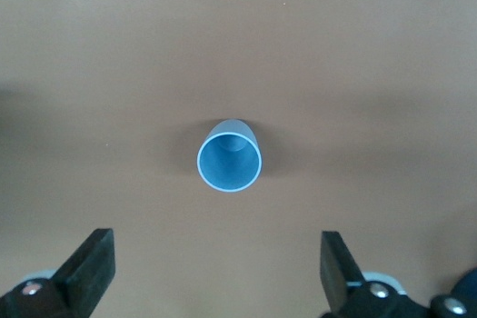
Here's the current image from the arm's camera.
The duller blue cup near (230, 155) sits 357 mm from the gripper's fingertips.
